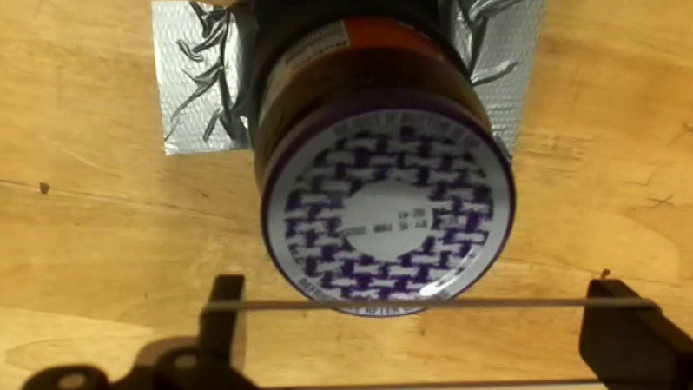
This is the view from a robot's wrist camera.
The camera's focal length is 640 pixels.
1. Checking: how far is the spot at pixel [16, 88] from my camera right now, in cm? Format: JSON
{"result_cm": 27.3}
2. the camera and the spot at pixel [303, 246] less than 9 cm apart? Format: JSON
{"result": false}
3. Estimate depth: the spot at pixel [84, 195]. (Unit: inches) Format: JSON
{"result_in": 11.8}
